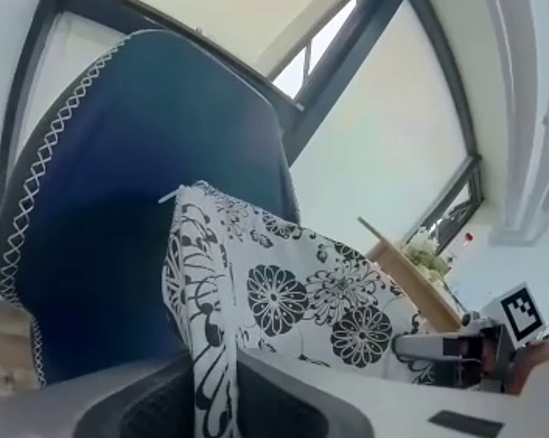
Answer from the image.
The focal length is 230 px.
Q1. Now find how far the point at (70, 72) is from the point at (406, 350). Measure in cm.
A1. About 93.8 centimetres.

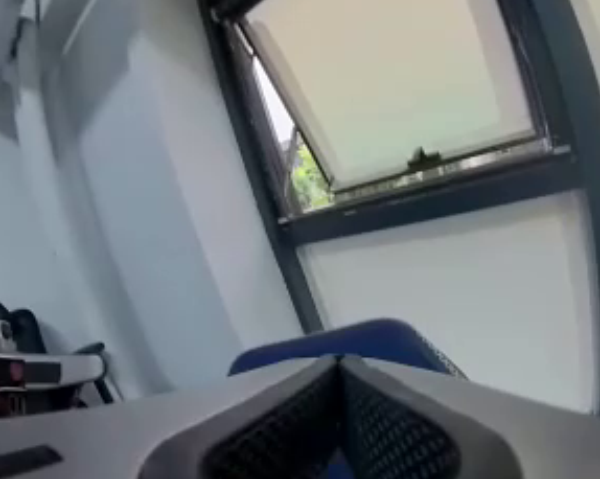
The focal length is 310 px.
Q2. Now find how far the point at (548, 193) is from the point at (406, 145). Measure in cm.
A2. About 50.0 centimetres.

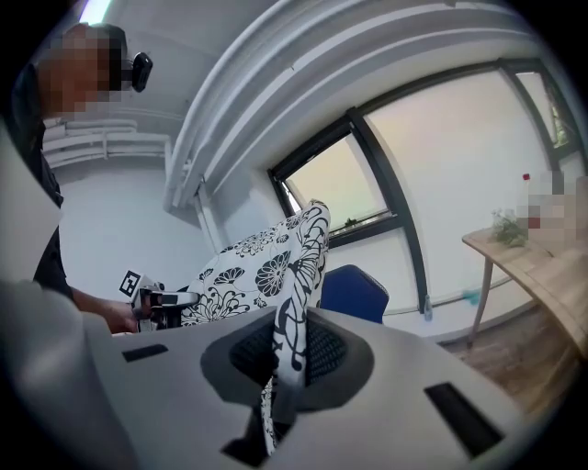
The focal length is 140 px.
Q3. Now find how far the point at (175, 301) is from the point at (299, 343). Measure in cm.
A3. About 27.5 centimetres.

